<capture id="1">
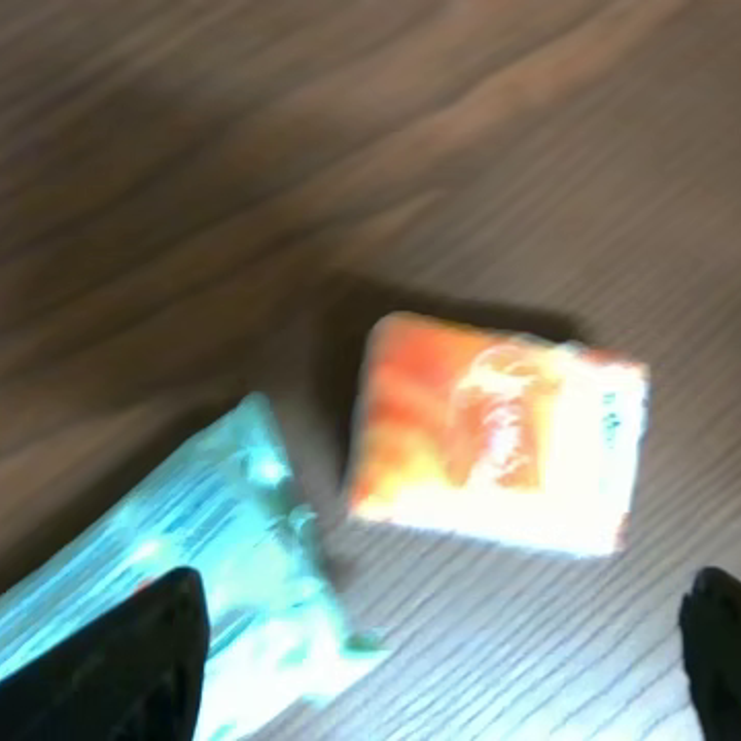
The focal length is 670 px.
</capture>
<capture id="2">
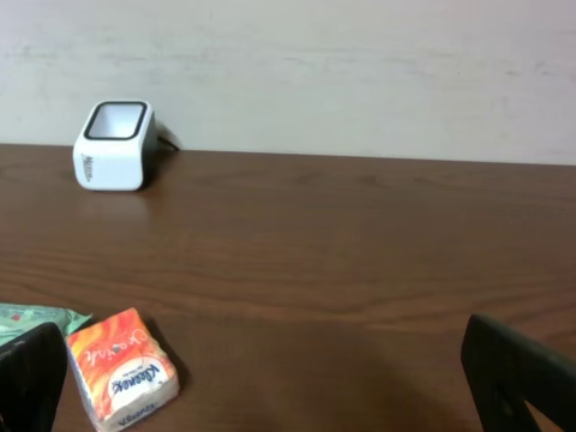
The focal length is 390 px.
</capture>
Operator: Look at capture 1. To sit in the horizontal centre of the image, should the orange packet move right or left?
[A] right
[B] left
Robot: [B]
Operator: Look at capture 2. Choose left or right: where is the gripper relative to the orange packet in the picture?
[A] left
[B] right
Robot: [B]
